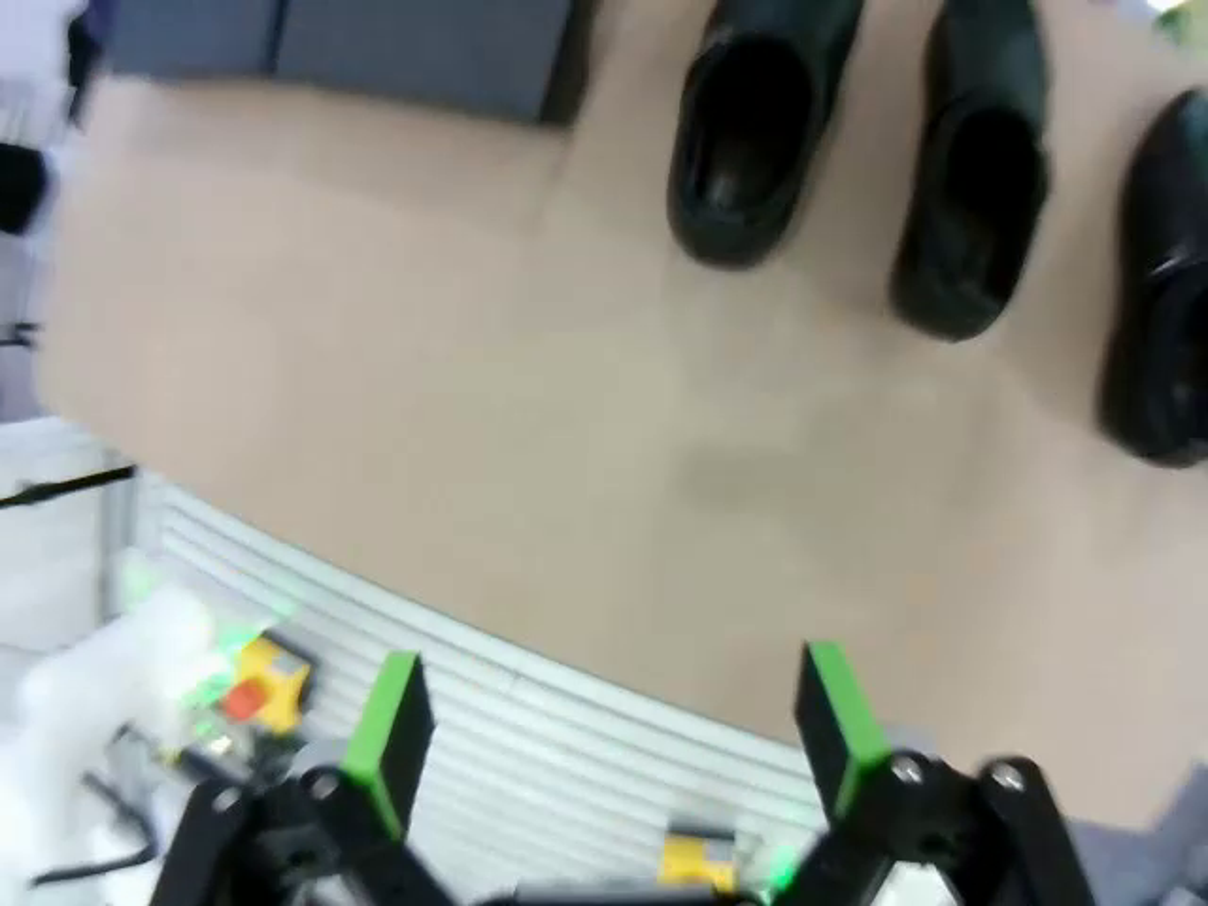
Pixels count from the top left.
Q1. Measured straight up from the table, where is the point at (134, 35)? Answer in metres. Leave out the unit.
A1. 0.071

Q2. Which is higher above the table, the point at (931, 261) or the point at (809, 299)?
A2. point at (931, 261)

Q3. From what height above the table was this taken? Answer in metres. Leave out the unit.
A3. 0.431

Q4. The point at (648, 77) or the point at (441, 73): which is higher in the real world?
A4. point at (441, 73)

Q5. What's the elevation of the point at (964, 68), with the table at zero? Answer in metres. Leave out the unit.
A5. 0.063

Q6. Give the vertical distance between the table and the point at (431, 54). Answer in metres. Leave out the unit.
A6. 0.067

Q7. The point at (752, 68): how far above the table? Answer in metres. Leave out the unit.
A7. 0.077

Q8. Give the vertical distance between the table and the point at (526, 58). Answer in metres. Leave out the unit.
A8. 0.068

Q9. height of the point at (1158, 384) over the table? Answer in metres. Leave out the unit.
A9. 0.069

